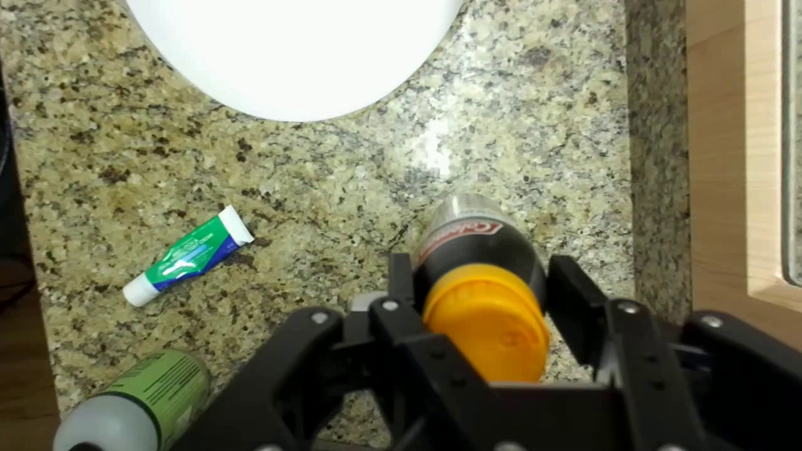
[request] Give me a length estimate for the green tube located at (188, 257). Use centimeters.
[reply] 11.8 centimeters
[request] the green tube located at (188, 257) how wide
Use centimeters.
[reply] 3.3 centimeters
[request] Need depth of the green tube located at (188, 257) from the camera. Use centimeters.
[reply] 39.8 centimeters
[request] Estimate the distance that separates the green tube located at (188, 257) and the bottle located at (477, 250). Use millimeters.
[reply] 325 millimeters
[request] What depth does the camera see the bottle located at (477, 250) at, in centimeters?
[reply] 15.0 centimeters
